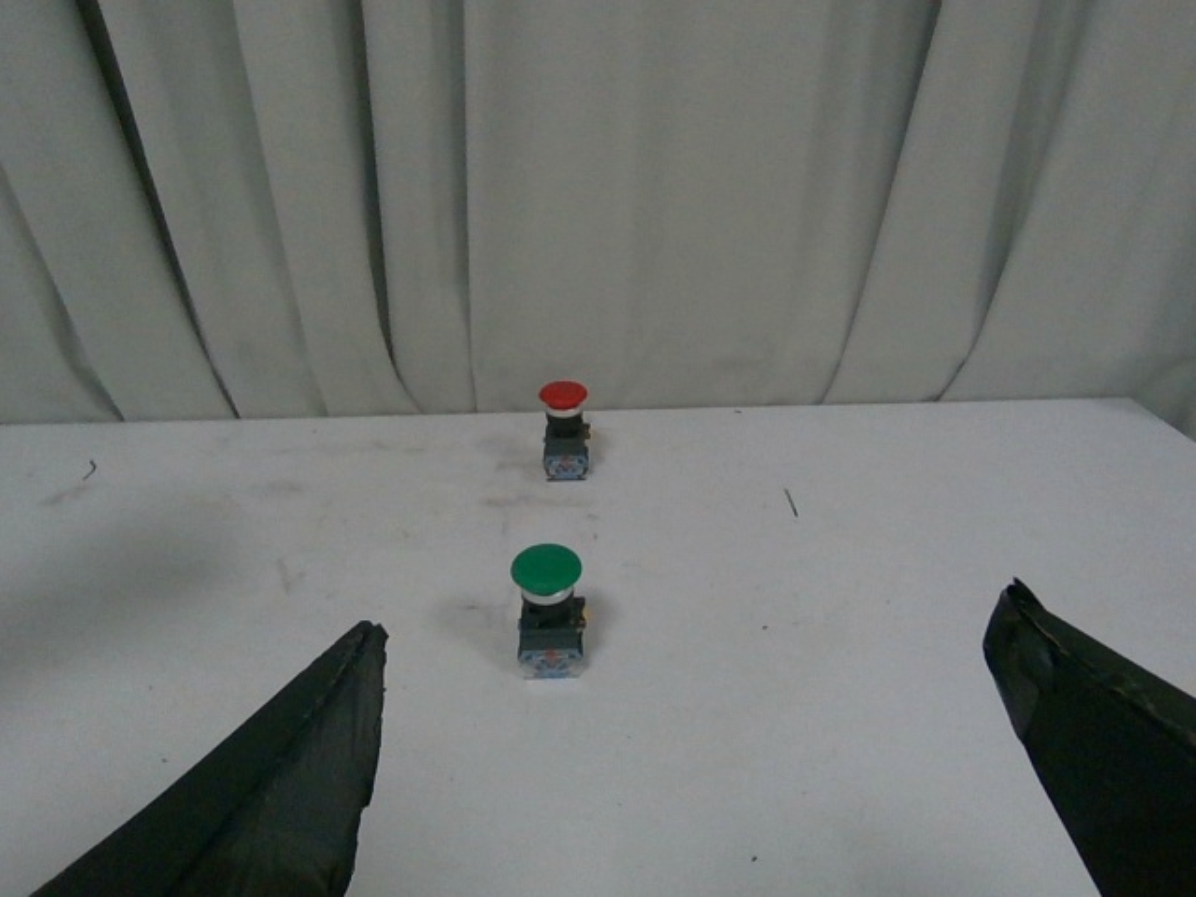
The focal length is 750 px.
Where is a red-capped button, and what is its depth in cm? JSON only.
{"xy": [563, 393], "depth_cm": 58.2}
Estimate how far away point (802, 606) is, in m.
0.48
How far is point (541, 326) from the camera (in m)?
0.65
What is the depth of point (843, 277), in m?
0.64
